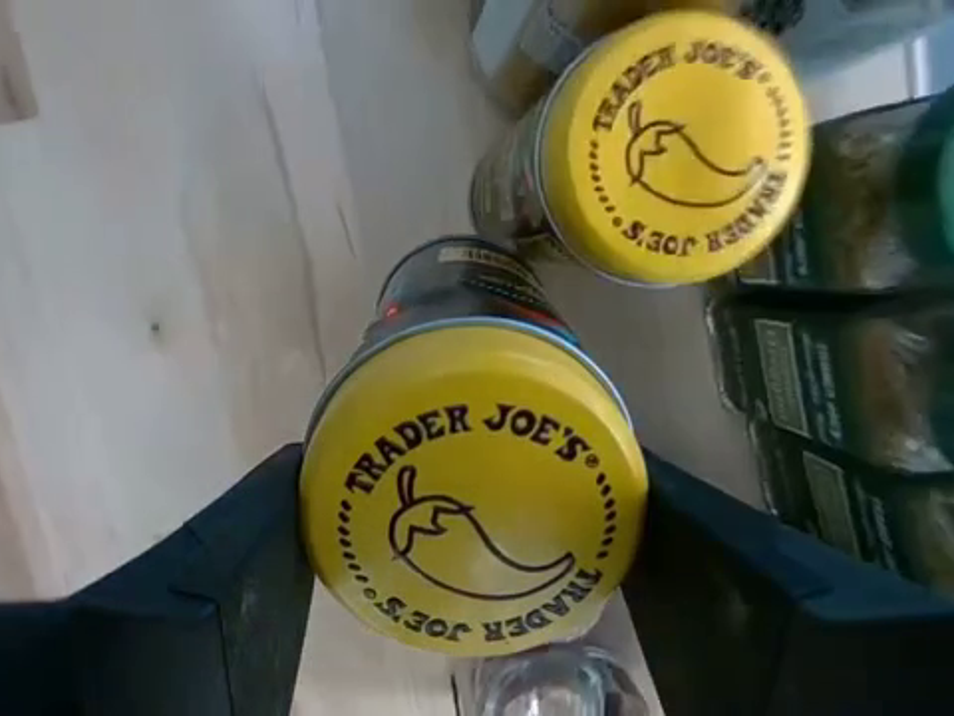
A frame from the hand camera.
**Question:** If I poke the left side of the green-lidded jar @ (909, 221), as seen in the image, does it move closer to the yellow lid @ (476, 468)?
(A) yes
(B) no
**Answer:** (B)

**Question:** If the right half of the photo were blacked out, could you still see the green-lidded jar?
(A) yes
(B) no
**Answer:** (B)

**Question:** Making a collage where they overlap and the real depth order is kept, which of the yellow lid or the green-lidded jar goes in front?
(A) the green-lidded jar
(B) the yellow lid
**Answer:** (B)

**Question:** If you spun the picture half a turn, which of the green-lidded jar or the yellow lid would sit lower in the frame?
(A) the yellow lid
(B) the green-lidded jar
**Answer:** (B)

